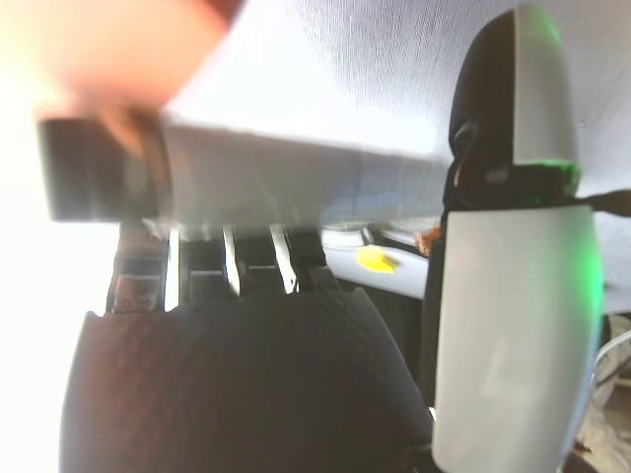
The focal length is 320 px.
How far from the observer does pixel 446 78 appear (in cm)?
14.9

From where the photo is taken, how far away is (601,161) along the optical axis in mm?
169

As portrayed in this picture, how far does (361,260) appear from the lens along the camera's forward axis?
499 millimetres

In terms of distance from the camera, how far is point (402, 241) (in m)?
0.358

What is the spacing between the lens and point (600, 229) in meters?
0.237

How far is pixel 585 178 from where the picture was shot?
187 millimetres
